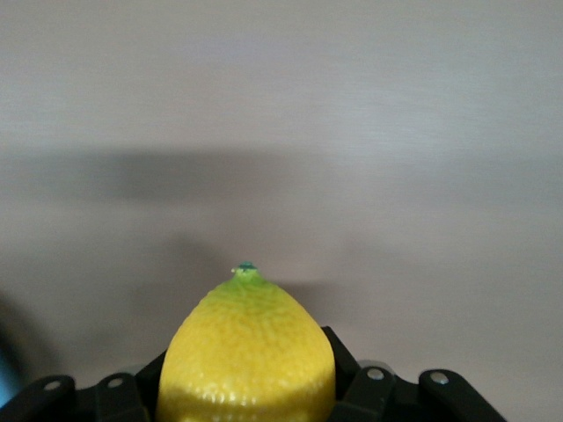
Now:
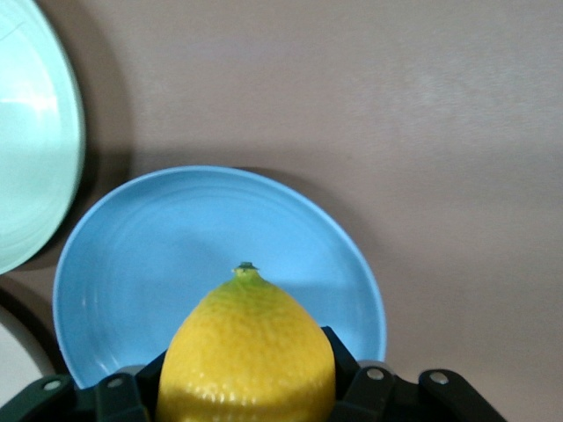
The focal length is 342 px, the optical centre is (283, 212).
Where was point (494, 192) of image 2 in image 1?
[118, 284]
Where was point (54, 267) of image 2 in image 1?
out of view
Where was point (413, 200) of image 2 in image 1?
[51, 290]
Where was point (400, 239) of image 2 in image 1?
[48, 324]
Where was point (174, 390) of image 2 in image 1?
on the gripper
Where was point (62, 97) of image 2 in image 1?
out of view
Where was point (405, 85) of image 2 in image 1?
[23, 193]
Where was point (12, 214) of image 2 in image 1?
out of view
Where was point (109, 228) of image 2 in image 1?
out of view
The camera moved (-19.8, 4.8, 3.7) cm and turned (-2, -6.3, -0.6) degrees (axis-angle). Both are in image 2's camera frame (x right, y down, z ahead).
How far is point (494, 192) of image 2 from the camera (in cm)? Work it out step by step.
In image 1: (118, 284)
Lens distortion: small
Corrected for the turn = (118, 284) rotated by (2, 6.3, 0.6) degrees = (162, 267)
Shift in x = 162 - 494 = -332 px
Pixels from centre = 162 - 283 = -121 px
Depth = (focal length * move right - pixels from centre * move ahead) / shift = (342 * (-19.8) - (-121) * 3.7) / (-332) = (-6771.6 - (-447.7)) / (-332) = -6323.9 / (-332) = 19.0 cm
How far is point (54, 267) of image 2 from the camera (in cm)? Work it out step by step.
In image 1: out of view, so can't triangulate
Depth: about 23.1 cm
